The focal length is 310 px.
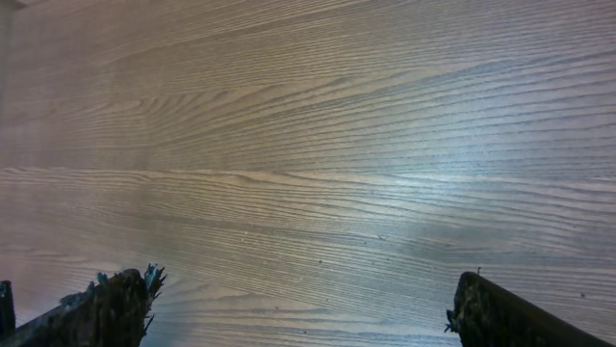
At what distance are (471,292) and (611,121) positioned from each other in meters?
0.312

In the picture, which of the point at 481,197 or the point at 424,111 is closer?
the point at 481,197

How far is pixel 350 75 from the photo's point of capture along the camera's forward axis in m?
0.386

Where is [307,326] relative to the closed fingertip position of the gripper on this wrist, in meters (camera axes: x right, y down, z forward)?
(0.003, 0.155, 0.288)

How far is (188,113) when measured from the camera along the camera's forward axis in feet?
1.608

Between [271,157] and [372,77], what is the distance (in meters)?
0.164

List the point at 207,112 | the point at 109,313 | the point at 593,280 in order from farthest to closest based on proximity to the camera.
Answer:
the point at 207,112, the point at 593,280, the point at 109,313

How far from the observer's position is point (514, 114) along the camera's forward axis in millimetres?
311

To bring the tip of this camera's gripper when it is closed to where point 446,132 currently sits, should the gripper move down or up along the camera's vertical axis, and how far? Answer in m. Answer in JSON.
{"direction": "up", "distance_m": 0.078}

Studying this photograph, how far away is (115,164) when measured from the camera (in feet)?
1.813

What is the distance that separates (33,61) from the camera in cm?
69.4

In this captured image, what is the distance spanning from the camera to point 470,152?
0.325 meters

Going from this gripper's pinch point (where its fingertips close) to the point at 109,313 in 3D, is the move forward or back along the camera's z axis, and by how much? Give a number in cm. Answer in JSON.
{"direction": "back", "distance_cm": 2.1}

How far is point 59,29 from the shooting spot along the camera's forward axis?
66.2 cm

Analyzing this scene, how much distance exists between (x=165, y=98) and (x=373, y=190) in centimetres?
37.4

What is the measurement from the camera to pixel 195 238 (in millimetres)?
465

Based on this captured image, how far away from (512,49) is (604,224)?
185 millimetres

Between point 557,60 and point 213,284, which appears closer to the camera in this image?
point 557,60

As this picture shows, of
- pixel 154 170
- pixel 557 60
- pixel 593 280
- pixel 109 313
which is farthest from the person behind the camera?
pixel 154 170

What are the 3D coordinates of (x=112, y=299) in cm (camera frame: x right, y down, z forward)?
(-4.7, 3.1, 7.5)

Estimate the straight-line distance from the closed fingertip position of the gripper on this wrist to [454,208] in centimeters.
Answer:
28.0

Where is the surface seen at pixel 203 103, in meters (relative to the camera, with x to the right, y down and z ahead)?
(-0.156, -0.105, 0.480)

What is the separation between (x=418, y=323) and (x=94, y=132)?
2.039ft

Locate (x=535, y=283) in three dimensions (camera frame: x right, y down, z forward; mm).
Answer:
(219, 106, 293)

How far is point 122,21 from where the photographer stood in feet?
1.890

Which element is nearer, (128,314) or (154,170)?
(128,314)

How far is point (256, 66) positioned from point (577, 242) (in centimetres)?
41.7
